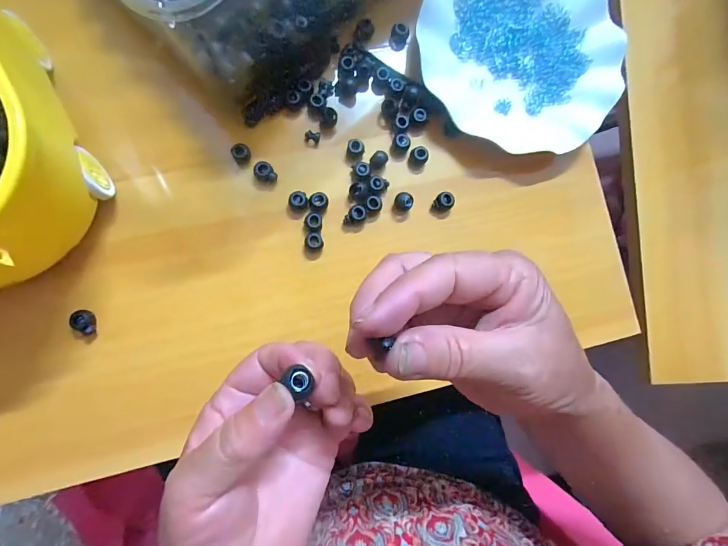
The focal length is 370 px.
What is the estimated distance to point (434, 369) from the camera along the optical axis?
0.146 m

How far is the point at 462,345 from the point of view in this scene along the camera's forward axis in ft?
0.494

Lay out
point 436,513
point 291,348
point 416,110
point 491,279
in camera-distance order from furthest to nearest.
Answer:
point 416,110
point 436,513
point 291,348
point 491,279

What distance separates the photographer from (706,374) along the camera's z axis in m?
0.371

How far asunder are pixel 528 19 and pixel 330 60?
18.5 cm

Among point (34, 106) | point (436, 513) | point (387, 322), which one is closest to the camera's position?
point (387, 322)

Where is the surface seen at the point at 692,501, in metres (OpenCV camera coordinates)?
(0.216, 0.150, 0.245)

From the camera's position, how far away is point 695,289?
0.377 m

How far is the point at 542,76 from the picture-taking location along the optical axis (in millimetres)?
339

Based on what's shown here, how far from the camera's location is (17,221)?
205mm

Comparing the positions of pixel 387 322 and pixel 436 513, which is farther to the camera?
pixel 436 513

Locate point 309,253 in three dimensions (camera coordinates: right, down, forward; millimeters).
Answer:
(-45, -16, 308)

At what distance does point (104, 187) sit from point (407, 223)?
238mm

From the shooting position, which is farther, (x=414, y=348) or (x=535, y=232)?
(x=535, y=232)

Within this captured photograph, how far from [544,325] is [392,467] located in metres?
0.266

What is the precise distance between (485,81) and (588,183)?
0.133m

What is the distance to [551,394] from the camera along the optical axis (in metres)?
0.162

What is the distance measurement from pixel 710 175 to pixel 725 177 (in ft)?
0.046

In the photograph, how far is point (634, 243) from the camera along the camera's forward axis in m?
0.348

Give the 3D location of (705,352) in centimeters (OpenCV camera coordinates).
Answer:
(34.2, 8.0, 37.3)

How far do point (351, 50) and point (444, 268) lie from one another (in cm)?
26.4

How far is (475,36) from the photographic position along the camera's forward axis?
333mm

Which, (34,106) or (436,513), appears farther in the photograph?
(436,513)
